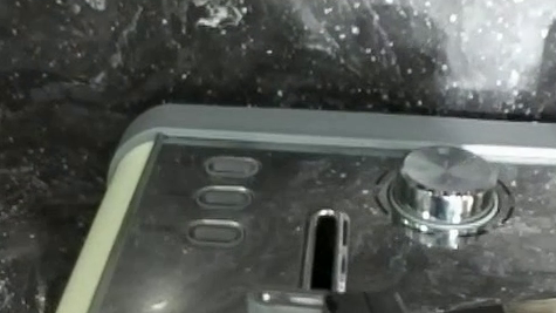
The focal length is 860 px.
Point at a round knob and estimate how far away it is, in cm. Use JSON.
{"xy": [444, 191], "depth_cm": 24.4}
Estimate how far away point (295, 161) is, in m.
0.266
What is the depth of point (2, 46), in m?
0.303
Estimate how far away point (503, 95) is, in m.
0.285
